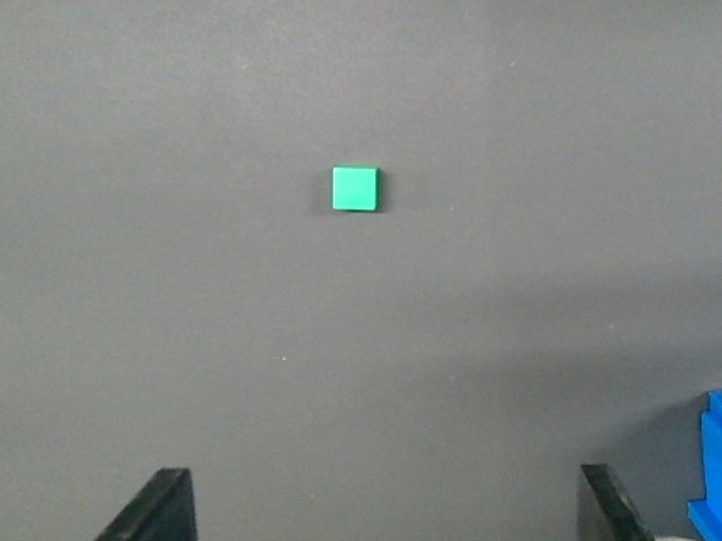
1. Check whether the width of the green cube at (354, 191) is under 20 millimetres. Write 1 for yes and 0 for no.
0
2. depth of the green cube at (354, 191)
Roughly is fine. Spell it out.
Five hundred sixty-two millimetres
